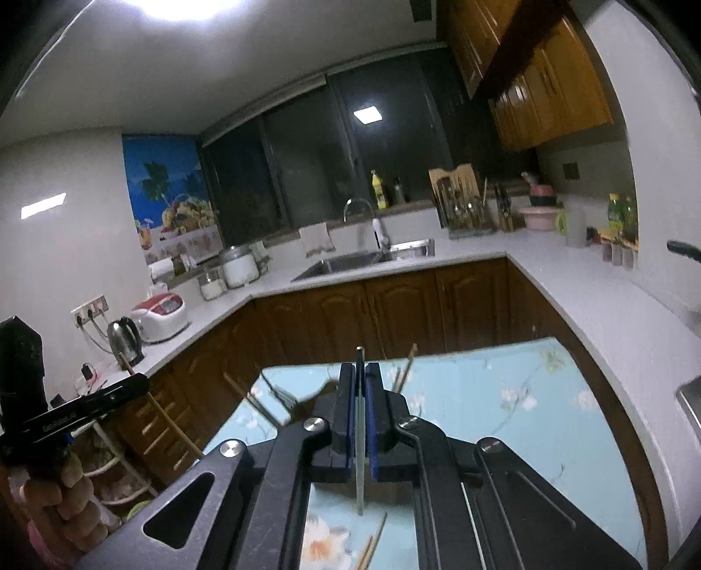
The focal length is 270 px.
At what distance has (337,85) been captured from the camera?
1565 mm

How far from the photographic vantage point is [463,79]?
4.065ft

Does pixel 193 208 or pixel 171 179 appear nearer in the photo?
pixel 171 179

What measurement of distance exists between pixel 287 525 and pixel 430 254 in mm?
1349

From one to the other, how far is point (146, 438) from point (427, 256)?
61.09 inches

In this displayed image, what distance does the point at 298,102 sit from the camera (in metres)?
1.70

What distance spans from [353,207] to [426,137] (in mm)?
739

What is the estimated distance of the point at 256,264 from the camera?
2041mm

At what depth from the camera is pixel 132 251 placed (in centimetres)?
124.5

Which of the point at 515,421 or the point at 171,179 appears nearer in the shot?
the point at 515,421

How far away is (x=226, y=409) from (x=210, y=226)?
1.64m

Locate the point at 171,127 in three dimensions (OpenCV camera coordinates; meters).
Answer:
(-1.526, -1.431, 1.487)

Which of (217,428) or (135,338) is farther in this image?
(217,428)

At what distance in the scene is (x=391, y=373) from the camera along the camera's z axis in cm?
59.5

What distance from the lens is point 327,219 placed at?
1.99 metres

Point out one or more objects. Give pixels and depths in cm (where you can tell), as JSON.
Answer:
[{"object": "wooden utensil holder", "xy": [301, 411], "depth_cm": 34.8}, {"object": "thin metal chopstick", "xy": [360, 438]}]

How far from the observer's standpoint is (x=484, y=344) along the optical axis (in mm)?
1296

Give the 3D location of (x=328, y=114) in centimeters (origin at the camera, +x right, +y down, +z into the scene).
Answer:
(-20.9, -141.4, 169.6)
